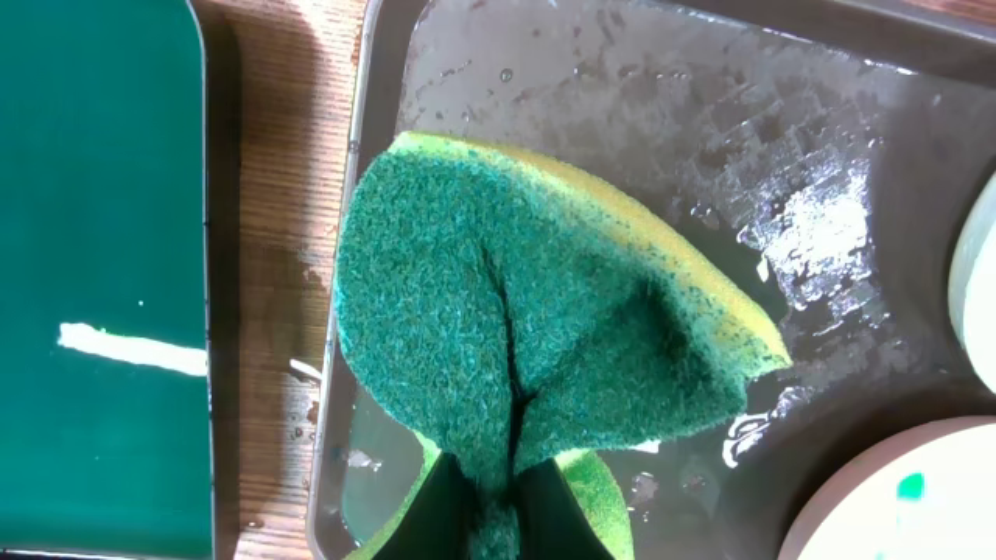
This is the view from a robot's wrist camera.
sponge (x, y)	(529,311)
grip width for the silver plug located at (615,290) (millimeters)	Not in view
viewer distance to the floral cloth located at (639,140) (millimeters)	Floral cloth not found
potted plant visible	No
